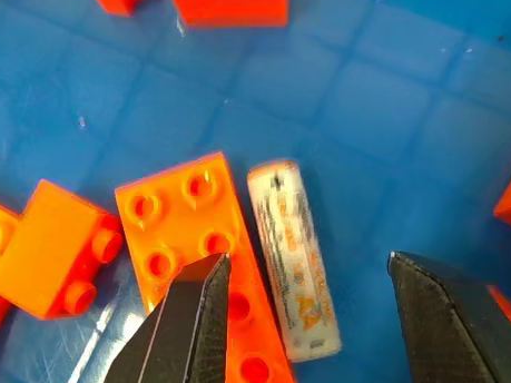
Q1. Measuring how far the orange plastic building block near column 186, row 232 is from the small silver cylindrical battery near column 294, row 258, with the tape's end hooked on the small silver cylindrical battery near column 294, row 258, which way does the tape run across the photo: right or left?
(A) right
(B) left
A1. (B) left

Q2. Were the small silver cylindrical battery near column 294, row 258 swapped with the orange plastic building block near column 186, row 232, would the small silver cylindrical battery near column 294, row 258 move toward the right side of the frame?
(A) yes
(B) no
A2. (B) no

